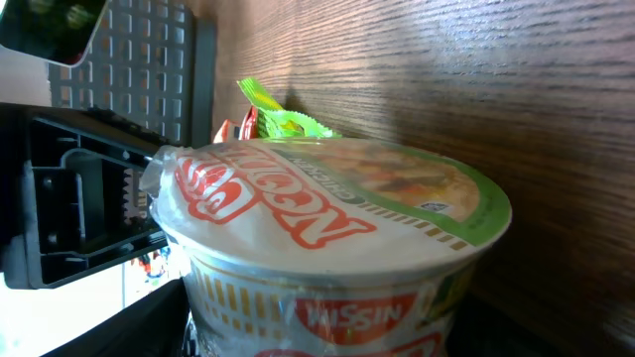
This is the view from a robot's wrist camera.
In this wrist-cam shot, should you move up or down to point straight at the green packet?
up
From the fingertips, how far forward (along the gripper axis) is the green packet? Give it in centimetres. A rough figure will do.
12 centimetres
I'm aiming for the green packet: left or right from here?
left
